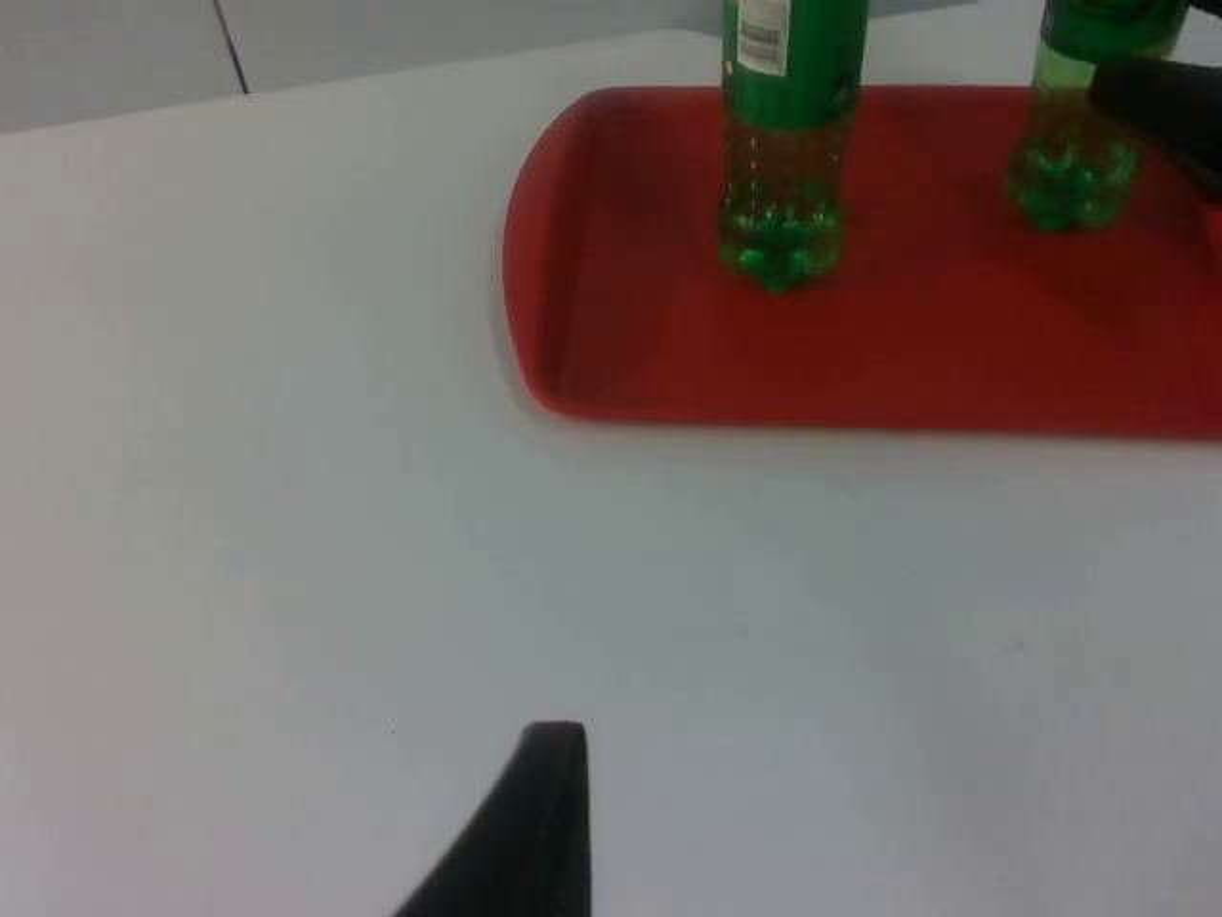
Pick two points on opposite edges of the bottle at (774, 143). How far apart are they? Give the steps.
Physical size ~ 5.4 cm
Opposite edges: (725, 143), (846, 145)
Size in the image = sqrt((846 - 725)**2 + (145 - 143)**2) = 121 px
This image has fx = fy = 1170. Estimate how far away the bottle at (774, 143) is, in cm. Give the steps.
Distance = focal length * physical size / size in the image = 1170 * 5.4 / 121 = 52.2 cm
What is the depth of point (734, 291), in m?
0.578
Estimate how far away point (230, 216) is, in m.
0.639
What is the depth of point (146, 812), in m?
0.420
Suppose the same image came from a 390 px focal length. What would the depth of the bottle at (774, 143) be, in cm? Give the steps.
Distance = focal length * physical size / size in the image = 390 * 5.4 / 121 = 17.4 cm
